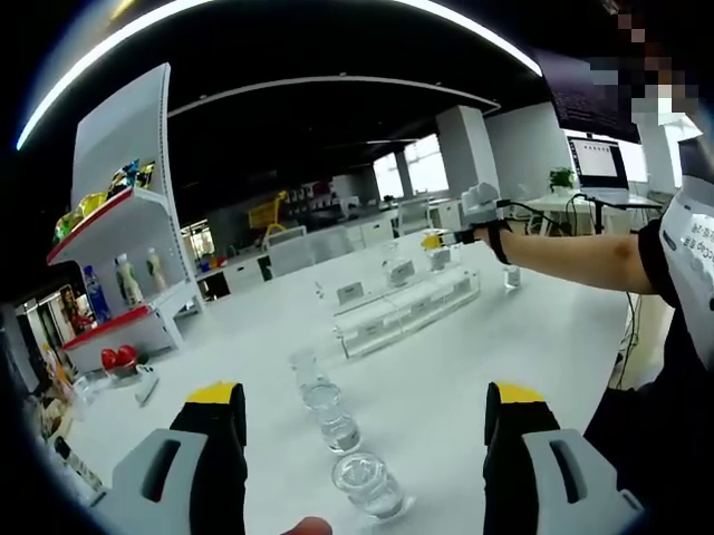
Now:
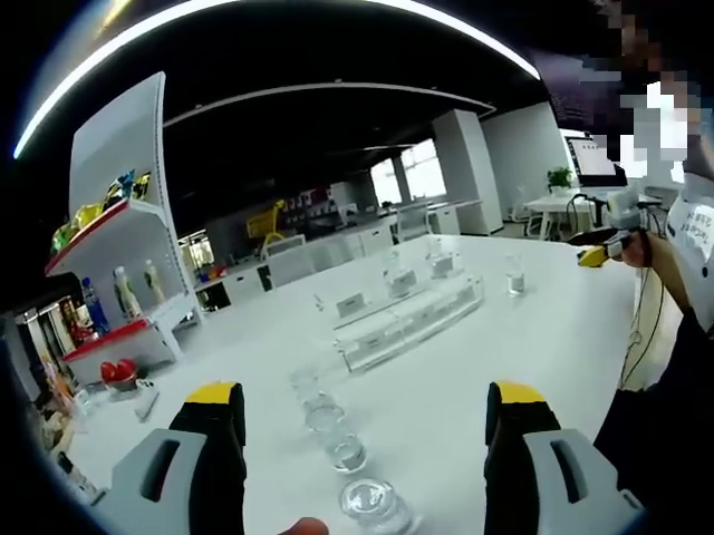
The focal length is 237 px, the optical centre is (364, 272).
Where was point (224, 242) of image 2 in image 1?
[226, 232]
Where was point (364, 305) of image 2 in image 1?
[363, 294]
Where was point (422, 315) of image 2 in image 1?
[419, 305]
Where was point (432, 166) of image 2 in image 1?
[435, 161]
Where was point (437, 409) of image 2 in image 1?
[431, 395]
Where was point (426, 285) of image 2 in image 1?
[424, 276]
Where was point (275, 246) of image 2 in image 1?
[276, 237]
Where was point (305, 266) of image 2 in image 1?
[305, 257]
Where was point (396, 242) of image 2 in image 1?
[397, 235]
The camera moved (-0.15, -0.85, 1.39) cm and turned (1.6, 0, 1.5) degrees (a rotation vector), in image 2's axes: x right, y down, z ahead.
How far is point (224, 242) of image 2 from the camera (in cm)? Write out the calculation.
In image 1: (226, 232)
Lens distortion: too large to triangulate
Estimated depth: about 438.6 cm
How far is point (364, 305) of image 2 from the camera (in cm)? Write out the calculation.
In image 1: (363, 294)
Lens distortion: small
With the camera's turn undone = (363, 294) rotated by (-1.6, 0, -1.5) degrees = (364, 301)
Disparity in y = 301 - 305 = -4 px, too small to triangulate
Estimated depth: about 43.5 cm
